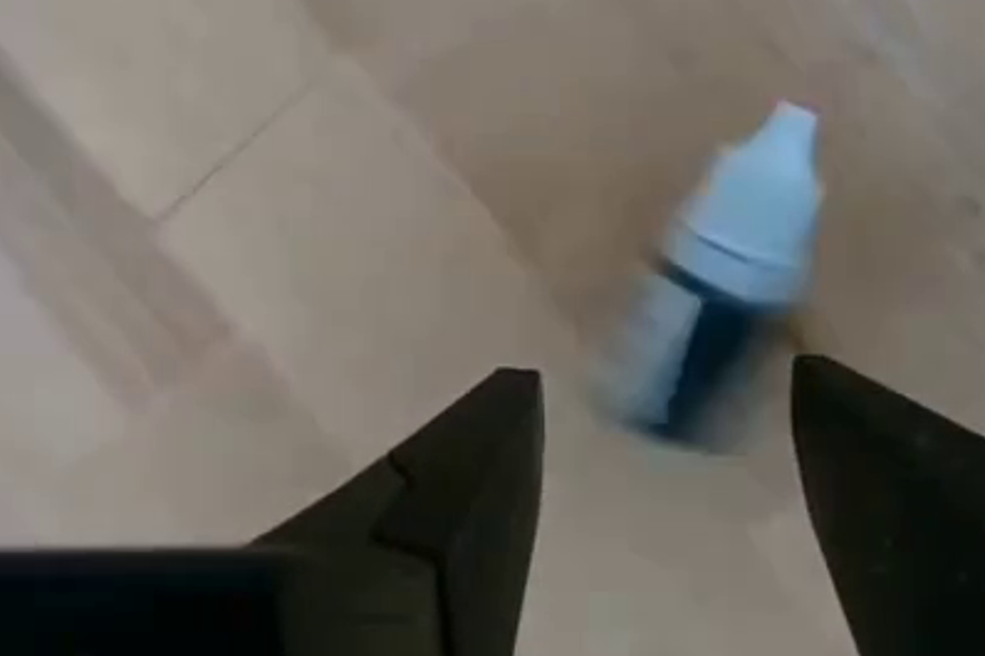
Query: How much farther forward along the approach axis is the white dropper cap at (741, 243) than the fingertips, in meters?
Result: Roughly 0.008 m.
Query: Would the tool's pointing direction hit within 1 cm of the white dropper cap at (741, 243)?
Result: Nope.
